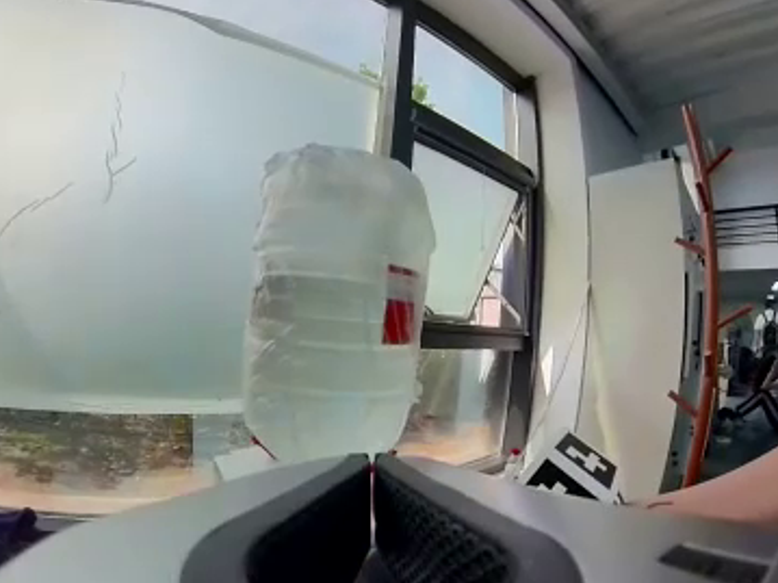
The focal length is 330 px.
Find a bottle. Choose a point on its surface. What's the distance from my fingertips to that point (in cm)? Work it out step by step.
Where the fingertips would meet: pixel (388, 442), depth ≈ 11.0 cm
Bottle: pixel (345, 237), depth ≈ 39.2 cm
Forward = object depth − fingertip depth = 39.2 − 11.0 = 28.2 cm
Right of the fingertips ≈ -3.2 cm
Down from the fingertips ≈ -11.9 cm
Total distance = √(forward² + right² + down²) = √(28.2² + (-3.2)² + (-11.9)²) = 30.8 cm
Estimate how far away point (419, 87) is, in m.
1.285
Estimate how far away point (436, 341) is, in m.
1.241
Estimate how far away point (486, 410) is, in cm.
163.4
